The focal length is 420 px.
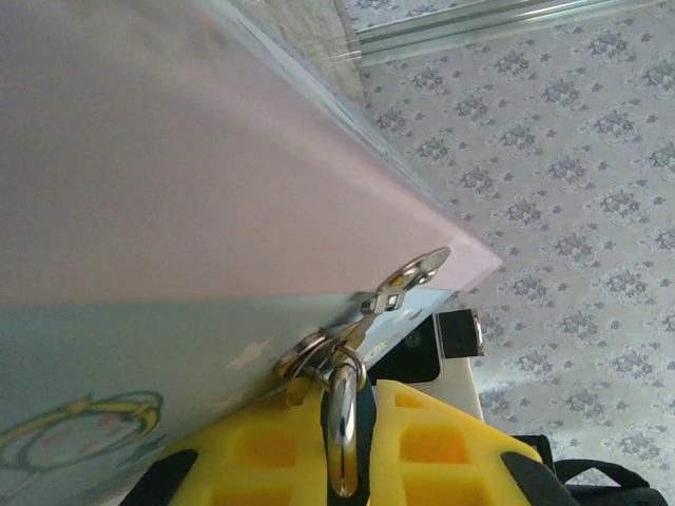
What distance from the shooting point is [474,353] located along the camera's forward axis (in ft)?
0.65

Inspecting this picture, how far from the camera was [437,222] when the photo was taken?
3.01 inches

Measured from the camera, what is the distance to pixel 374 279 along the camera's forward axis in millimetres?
77

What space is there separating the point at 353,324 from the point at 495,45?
70.0cm

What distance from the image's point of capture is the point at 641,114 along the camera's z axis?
1.921ft

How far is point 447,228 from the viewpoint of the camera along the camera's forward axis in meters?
0.08

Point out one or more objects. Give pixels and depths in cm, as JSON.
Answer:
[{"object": "pale blue tin", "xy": [159, 210], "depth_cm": 4.2}]

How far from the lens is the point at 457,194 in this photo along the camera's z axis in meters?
0.67

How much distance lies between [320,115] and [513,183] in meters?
0.66

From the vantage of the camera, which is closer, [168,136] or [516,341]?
[168,136]

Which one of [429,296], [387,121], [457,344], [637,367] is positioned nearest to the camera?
[429,296]

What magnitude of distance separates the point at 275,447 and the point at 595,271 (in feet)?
2.15

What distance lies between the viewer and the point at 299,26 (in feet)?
1.35

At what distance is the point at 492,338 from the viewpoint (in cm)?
64.6

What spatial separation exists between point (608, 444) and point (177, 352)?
0.72 metres

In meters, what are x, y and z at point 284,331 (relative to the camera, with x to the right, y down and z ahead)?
(-0.010, 0.013, 0.071)

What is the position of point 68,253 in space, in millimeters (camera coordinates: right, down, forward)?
(-27, 0, 40)

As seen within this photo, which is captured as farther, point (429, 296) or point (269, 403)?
point (429, 296)
